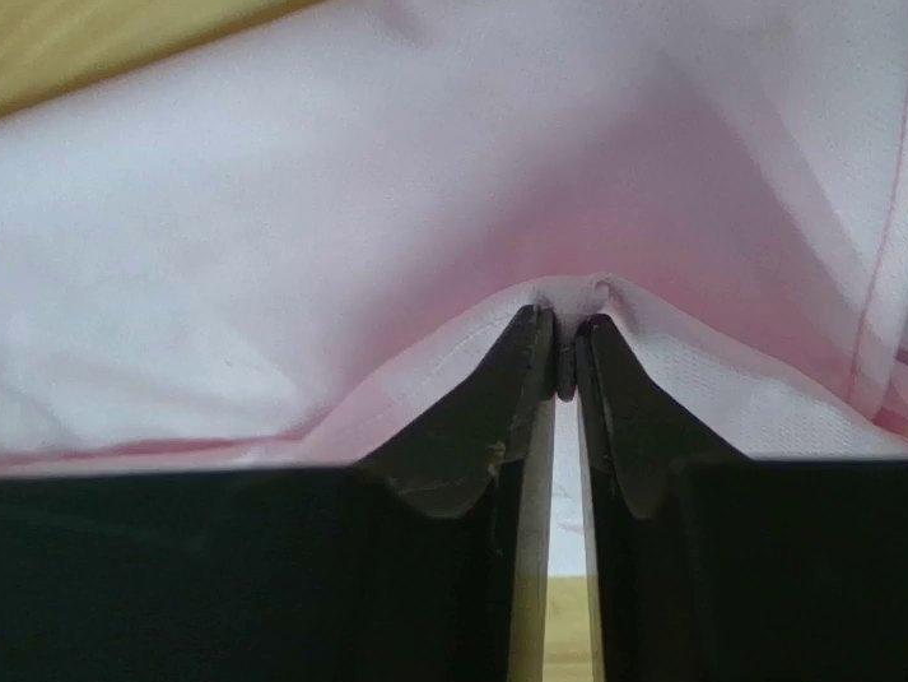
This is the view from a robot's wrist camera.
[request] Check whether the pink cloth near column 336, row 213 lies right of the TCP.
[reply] nope
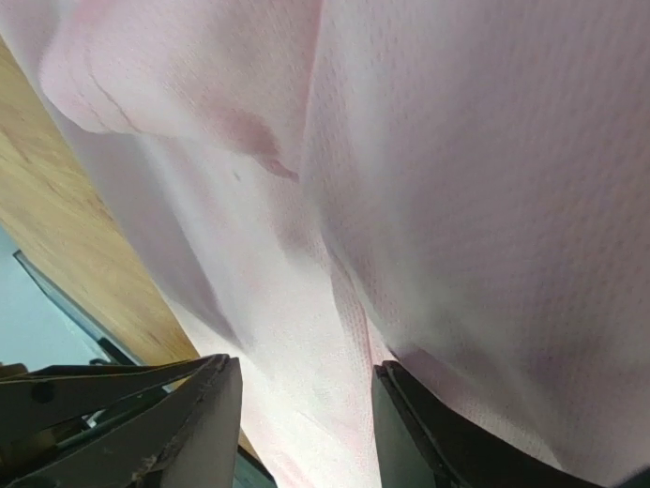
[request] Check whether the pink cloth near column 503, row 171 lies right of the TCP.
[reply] yep
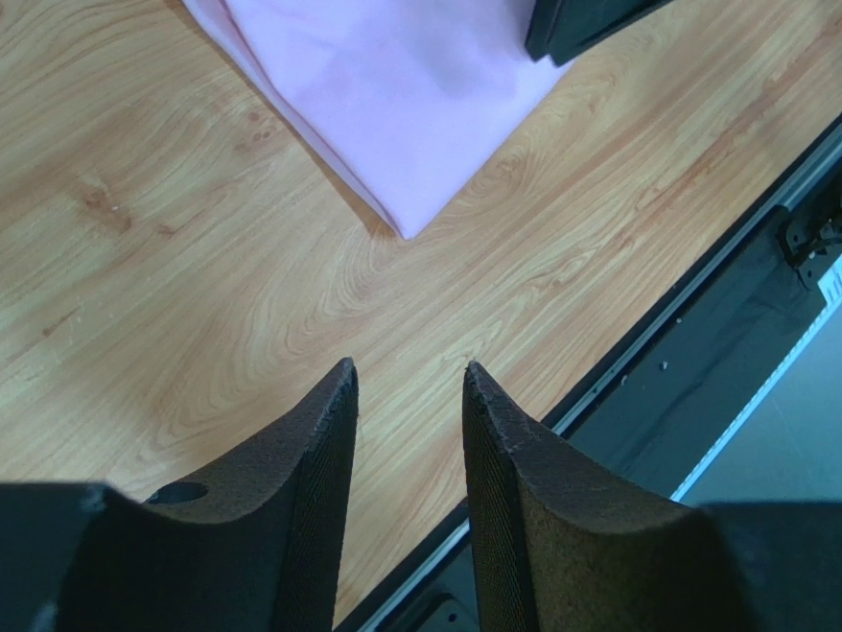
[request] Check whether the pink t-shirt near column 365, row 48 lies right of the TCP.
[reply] nope
